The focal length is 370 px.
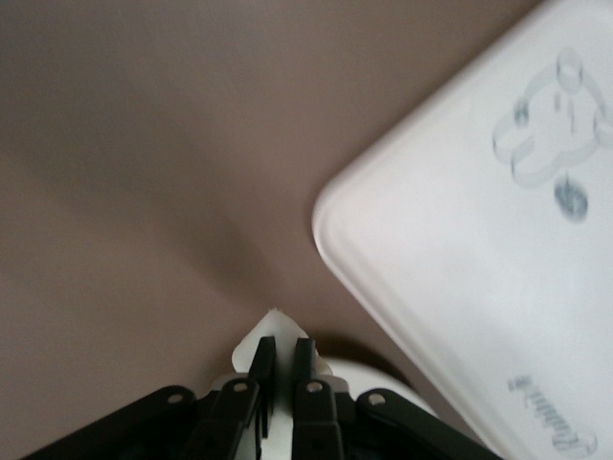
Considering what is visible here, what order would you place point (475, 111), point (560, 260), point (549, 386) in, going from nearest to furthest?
point (475, 111) → point (560, 260) → point (549, 386)

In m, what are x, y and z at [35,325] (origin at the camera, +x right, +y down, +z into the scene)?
(-0.190, 0.063, 0.256)

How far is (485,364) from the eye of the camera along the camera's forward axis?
25.2 cm

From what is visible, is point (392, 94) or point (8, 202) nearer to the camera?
point (392, 94)

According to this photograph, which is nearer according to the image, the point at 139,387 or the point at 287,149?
the point at 287,149

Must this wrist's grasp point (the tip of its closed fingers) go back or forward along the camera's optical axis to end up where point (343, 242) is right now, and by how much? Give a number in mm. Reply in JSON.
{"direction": "forward", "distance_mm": 68}

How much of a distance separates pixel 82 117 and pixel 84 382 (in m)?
0.18

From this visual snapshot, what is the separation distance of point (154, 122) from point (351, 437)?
0.653 ft

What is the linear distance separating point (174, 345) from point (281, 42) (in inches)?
8.15

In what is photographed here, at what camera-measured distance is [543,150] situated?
218 millimetres

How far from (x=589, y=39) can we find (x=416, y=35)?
9.5 centimetres

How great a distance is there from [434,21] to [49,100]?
228mm

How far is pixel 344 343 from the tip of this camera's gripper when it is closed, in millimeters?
97

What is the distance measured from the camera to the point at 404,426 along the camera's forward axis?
3.92 inches

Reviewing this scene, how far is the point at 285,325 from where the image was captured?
166 millimetres

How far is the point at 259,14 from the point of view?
20.5 centimetres

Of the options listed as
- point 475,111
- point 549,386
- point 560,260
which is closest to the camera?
point 475,111

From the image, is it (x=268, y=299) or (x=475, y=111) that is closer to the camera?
(x=475, y=111)

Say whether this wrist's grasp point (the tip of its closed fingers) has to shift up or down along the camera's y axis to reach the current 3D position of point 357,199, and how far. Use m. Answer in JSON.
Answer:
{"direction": "up", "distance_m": 0.083}

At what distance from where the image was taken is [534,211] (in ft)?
0.74

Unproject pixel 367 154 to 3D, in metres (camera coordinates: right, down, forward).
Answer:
(0.034, -0.047, 0.221)

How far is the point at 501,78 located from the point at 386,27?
7.1 cm

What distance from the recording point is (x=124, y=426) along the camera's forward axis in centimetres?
10.0

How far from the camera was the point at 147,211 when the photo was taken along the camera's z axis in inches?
9.22

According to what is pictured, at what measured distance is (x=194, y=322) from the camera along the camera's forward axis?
25.2cm

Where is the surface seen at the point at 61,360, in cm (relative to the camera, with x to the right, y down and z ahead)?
(-17.7, 9.0, 26.2)

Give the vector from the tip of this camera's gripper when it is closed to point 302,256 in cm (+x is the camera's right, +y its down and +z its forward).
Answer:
(0.6, -4.8, 7.5)
